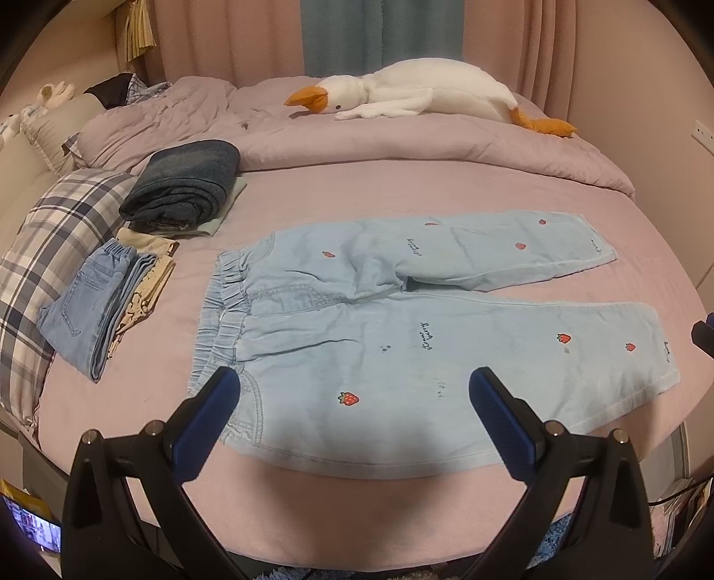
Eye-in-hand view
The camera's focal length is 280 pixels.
What is the distance between the camera and pixel (396,76)? A rough figure will do. Answer: ~23 inches.
Looking at this photo, what's the depth of the bunched mauve duvet @ (401,142)? A rough figure will do. Answer: ~20 inches.
Distance of the dark folded garment @ (182,185) from the lens? A rough figure will do. Answer: ~14 inches.
Along the viewing direction, how far away is the pink bed @ (312,192)? A rough figure will do. Answer: ~19 inches.
What depth does the camera see the pants @ (401,339) at? A rough figure will do. Answer: ~11 inches.
